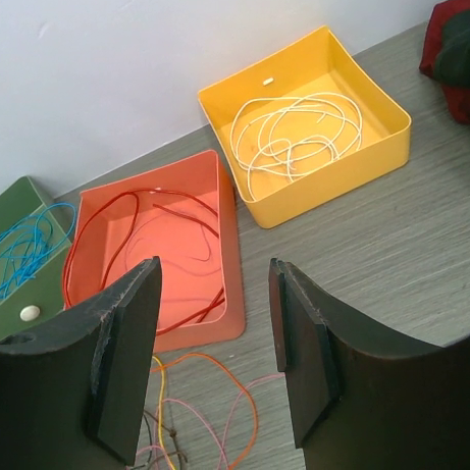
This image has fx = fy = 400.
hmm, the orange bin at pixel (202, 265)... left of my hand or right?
left
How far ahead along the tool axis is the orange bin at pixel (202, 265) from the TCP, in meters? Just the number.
0.173
